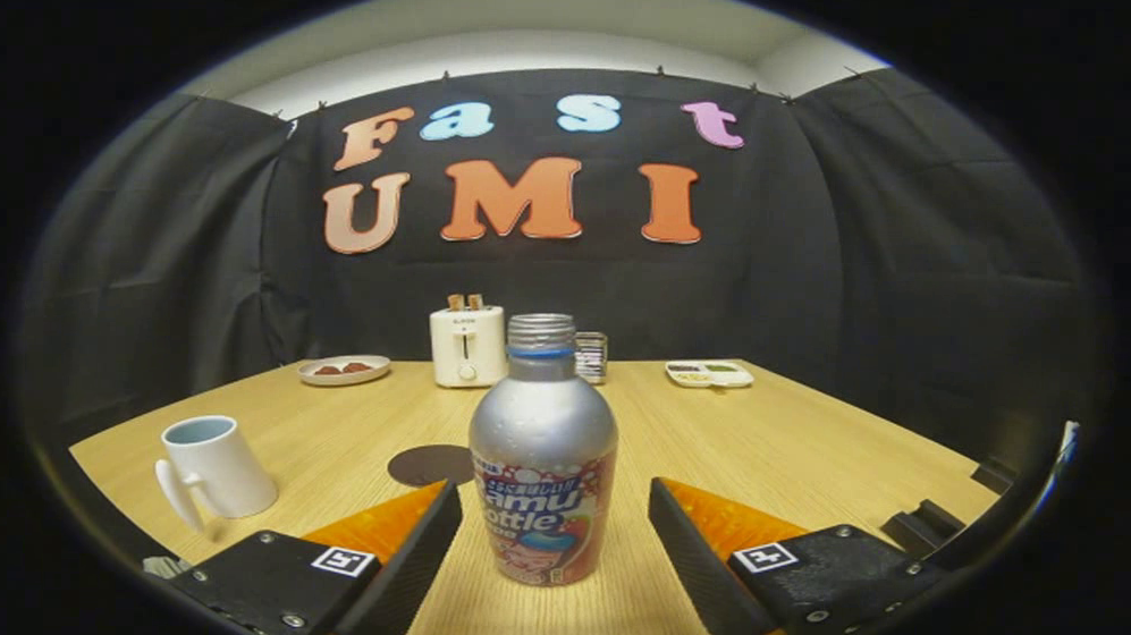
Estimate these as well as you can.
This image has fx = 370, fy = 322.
Q: Should the photographer's focus distance for the toaster be set nearer or farther compared with that for the bottle near (x=543, y=453)? Return JSON.
A: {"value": "farther"}
Q: If an editor dragged the two together until they overlapped, respecting occlusion by depth, which of the toaster or the bottle near (x=543, y=453) would stay fully visible? Return JSON.
A: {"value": "the bottle"}
